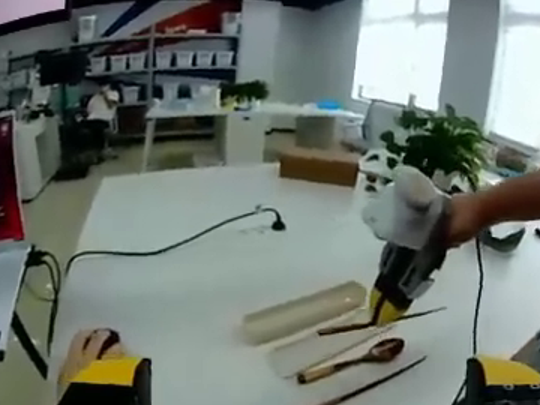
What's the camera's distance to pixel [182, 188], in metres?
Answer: ~1.08 m.
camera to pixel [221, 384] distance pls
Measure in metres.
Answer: ~0.39 m.
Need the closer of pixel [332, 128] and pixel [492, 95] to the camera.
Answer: Pixel [492, 95].
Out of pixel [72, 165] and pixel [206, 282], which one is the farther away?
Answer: Pixel [72, 165].
